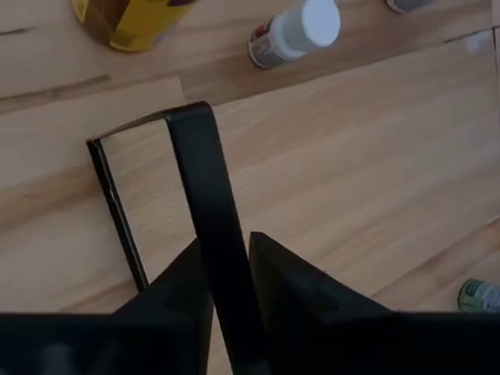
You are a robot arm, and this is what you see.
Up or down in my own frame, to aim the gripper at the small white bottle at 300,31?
up
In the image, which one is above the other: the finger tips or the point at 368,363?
the finger tips
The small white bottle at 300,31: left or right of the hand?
right
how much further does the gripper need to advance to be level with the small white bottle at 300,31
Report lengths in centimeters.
15.0 centimeters
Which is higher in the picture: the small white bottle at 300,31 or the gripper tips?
the small white bottle at 300,31
